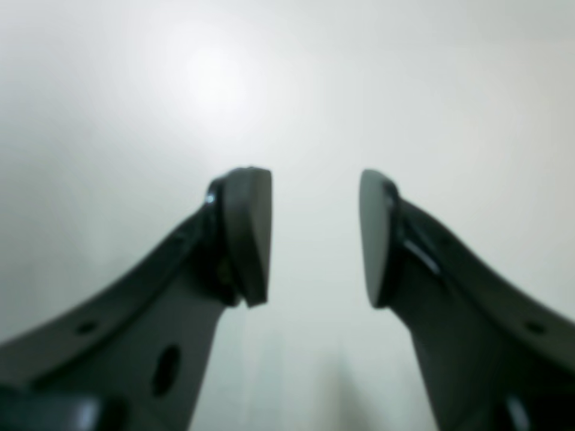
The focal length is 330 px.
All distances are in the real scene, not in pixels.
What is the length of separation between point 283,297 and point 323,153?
9.2 cm

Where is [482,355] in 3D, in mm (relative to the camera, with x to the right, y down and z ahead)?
(35, 25, 56)

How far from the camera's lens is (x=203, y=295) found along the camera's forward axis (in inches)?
3.43

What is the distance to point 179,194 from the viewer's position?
0.666 ft

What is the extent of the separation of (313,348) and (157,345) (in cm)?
13.6

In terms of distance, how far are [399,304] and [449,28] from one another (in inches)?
8.93

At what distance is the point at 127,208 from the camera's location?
202 millimetres

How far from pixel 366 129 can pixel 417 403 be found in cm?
16.7

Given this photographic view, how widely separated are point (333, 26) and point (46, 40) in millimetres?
192

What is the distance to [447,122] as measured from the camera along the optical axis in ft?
0.695

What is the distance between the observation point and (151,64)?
0.729 ft

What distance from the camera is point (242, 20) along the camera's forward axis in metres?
0.229

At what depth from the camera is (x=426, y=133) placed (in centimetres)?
21.0

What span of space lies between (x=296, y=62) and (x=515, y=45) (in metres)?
0.159

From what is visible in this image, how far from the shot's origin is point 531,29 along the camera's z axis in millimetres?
225

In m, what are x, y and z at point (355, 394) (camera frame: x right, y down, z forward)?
(0.038, 0.101, 0.181)

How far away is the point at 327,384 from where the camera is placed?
0.598ft

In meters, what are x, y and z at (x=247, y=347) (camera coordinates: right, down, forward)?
(-0.022, 0.075, 0.188)
